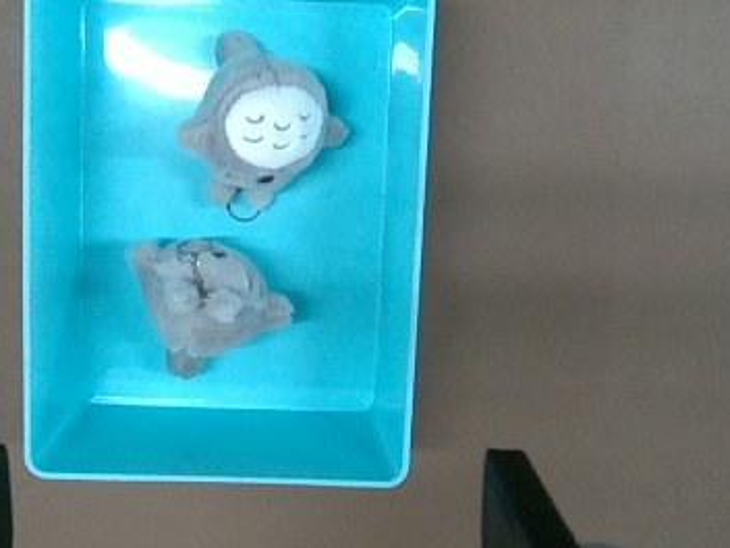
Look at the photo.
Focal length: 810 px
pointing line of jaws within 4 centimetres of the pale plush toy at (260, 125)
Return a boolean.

false

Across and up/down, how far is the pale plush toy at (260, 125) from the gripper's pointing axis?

left 1.3 centimetres; up 7.3 centimetres

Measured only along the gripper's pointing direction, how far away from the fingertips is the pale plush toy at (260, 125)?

35.0 centimetres

